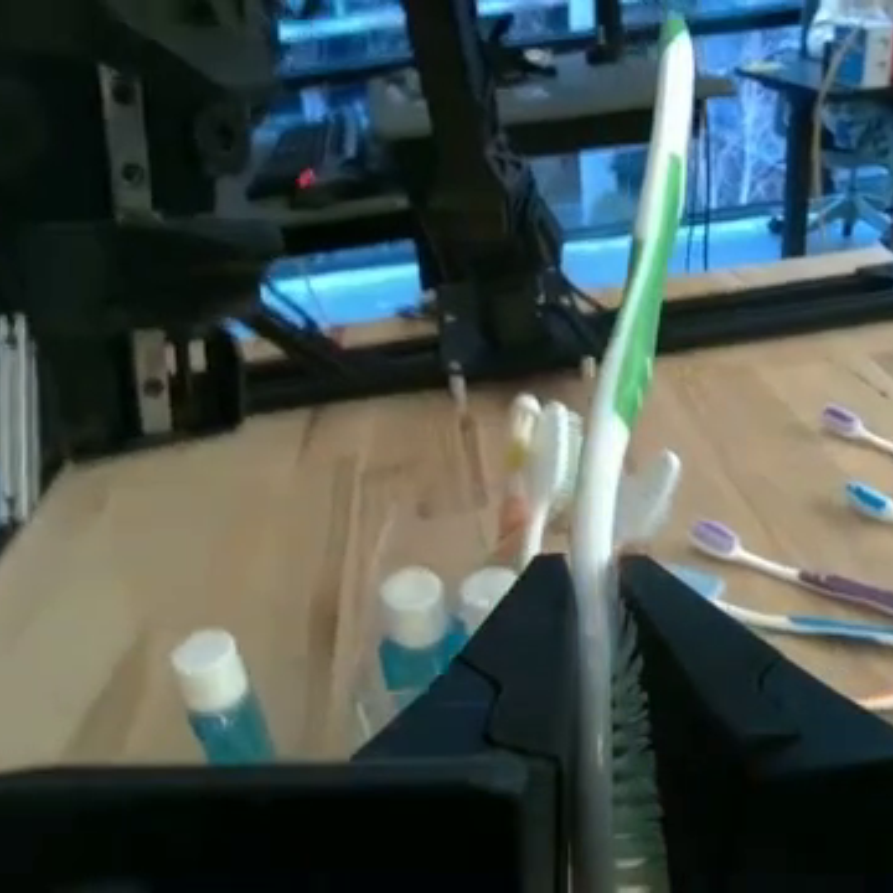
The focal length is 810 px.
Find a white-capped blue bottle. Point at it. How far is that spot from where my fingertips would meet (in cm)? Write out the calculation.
Where the fingertips would meet: pixel (602, 583), depth ≈ 10.9 cm
White-capped blue bottle: pixel (422, 633), depth ≈ 29.0 cm
Forward = object depth - fingertip depth = 29.0 - 10.9 = 18.1 cm
Right of the fingertips ≈ -4.7 cm
Down from the fingertips ≈ 4.9 cm
Distance = √(forward² + right² + down²) = √(18.1² + (-4.7)² + 4.9²) = 19.3 cm
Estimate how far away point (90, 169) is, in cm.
21.2
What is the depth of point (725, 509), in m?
0.476
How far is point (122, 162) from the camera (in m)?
0.213
